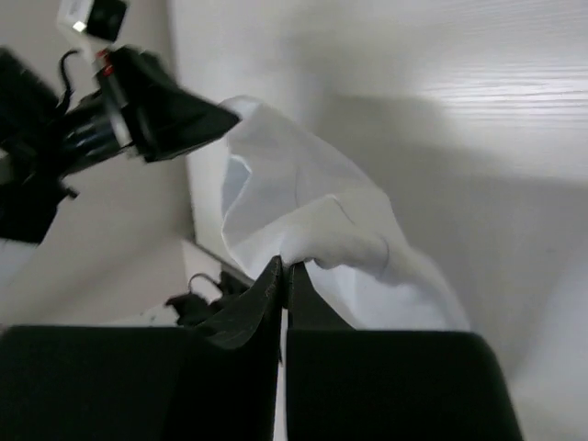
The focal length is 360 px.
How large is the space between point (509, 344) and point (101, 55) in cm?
43.8

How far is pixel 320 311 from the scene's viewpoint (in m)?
0.089

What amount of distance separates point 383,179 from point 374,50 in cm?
12.9

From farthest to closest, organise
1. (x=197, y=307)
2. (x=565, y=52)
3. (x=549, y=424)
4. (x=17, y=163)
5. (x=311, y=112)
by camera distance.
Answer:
(x=197, y=307) → (x=311, y=112) → (x=17, y=163) → (x=549, y=424) → (x=565, y=52)

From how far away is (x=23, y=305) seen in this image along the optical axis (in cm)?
69.8

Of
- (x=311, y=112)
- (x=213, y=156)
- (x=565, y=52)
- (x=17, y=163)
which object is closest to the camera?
(x=565, y=52)

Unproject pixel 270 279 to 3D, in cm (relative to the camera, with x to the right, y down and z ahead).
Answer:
(-1.0, 2.0, 11.6)

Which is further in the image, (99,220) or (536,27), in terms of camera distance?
(99,220)

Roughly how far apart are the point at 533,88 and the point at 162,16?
28.70 inches

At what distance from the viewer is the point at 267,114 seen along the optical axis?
304 millimetres

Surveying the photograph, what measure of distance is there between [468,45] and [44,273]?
2.652 feet

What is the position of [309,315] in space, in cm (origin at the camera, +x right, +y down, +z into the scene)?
(0.2, 2.3, 8.7)

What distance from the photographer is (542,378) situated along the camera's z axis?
29.9cm

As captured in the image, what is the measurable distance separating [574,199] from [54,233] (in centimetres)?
81.7

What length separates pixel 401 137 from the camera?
0.353 meters

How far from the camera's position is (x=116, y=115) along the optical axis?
316 millimetres

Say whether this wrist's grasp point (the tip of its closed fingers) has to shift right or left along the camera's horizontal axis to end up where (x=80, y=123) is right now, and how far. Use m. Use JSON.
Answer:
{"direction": "left", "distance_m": 0.203}

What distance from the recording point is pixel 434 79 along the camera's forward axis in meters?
0.315

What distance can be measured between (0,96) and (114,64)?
96mm

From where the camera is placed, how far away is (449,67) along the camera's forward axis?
302 millimetres

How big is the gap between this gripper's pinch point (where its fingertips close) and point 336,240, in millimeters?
26

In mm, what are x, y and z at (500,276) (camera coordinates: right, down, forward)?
(171, 50, 309)

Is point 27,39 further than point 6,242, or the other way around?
point 27,39

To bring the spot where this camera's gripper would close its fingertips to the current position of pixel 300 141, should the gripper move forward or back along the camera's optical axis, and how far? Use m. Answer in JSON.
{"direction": "forward", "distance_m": 0.137}

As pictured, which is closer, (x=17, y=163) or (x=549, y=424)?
(x=549, y=424)

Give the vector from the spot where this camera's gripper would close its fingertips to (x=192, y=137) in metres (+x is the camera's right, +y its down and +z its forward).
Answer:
(-0.096, -0.094, 0.184)

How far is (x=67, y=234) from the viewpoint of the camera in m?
0.717
